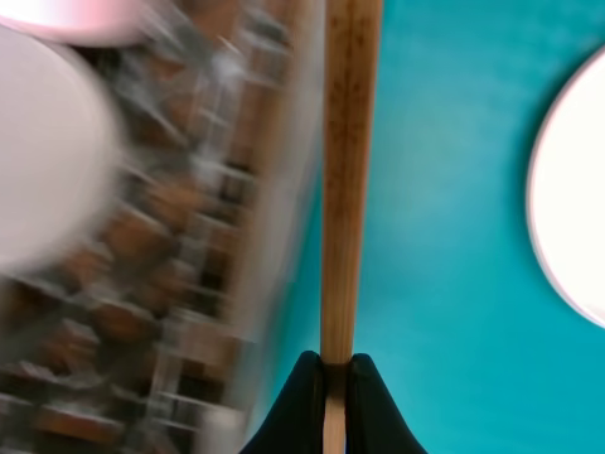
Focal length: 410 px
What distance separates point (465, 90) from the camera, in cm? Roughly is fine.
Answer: 23
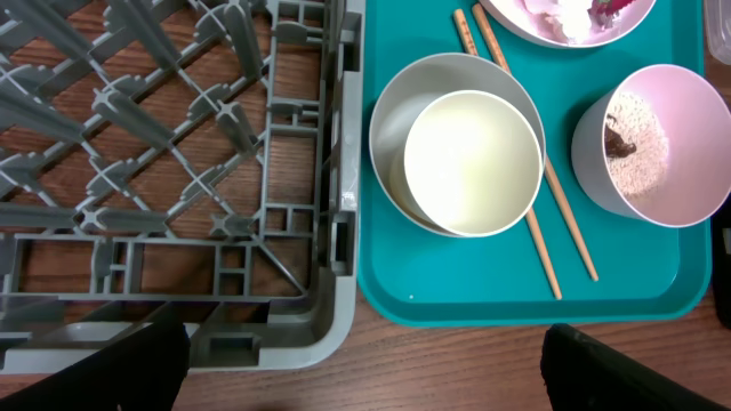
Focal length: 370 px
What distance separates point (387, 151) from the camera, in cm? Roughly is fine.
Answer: 27
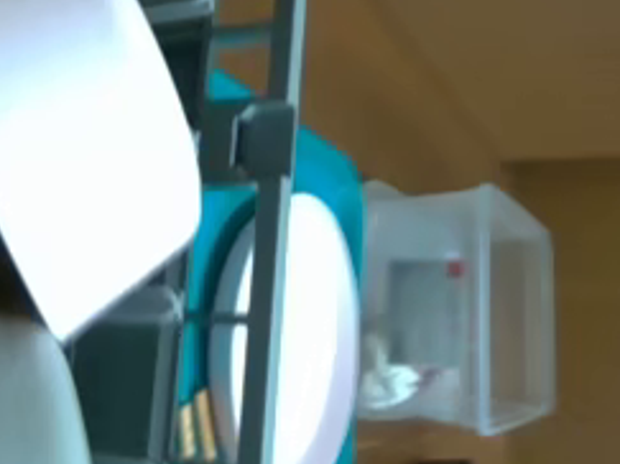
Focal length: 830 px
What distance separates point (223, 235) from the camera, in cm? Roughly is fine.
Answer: 46
